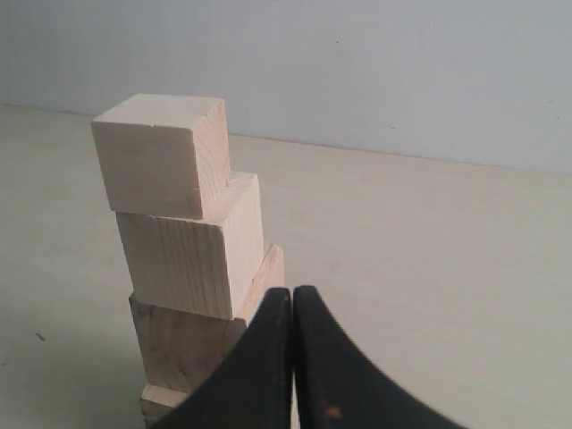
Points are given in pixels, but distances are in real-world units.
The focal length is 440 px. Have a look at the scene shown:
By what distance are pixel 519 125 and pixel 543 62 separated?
0.281 feet

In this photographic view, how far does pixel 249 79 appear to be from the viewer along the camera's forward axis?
27.44 inches

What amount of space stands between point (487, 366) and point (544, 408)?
0.045 metres

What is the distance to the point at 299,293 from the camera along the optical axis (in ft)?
0.367

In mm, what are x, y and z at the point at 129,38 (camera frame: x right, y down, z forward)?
(-259, -264, 739)

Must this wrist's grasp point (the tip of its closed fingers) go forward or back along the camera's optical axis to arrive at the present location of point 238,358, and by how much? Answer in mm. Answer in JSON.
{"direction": "back", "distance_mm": 38}

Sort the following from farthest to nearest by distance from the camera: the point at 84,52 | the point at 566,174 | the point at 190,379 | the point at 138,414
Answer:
the point at 84,52, the point at 566,174, the point at 138,414, the point at 190,379

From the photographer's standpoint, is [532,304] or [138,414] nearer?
[138,414]

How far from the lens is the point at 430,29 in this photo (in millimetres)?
566

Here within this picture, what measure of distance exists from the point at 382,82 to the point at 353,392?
23.68 inches

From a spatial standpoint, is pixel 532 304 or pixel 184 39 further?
pixel 184 39

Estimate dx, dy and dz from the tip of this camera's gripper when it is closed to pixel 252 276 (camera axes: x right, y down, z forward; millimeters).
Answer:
(-17, 5, 94)

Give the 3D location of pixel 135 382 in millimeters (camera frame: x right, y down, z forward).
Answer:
(-113, 140, 337)

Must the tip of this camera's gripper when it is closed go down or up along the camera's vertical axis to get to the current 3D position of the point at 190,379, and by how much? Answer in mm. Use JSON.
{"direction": "down", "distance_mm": 60}

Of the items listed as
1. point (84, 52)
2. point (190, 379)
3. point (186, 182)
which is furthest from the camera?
point (84, 52)

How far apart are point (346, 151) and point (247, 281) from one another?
1.710ft

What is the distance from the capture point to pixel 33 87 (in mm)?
879

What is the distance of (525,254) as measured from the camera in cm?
46.2

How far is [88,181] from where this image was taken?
2.080 feet

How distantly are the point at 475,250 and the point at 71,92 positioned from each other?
2.506 ft

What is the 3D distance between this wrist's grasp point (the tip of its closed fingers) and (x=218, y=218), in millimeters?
66

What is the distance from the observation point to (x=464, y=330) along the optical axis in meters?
0.373

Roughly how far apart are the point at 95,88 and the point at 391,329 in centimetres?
70.3

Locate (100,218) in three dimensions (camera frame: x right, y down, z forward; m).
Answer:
(-0.227, 0.026, 0.547)

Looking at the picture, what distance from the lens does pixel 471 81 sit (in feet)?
1.911

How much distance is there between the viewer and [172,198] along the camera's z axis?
17.2 centimetres
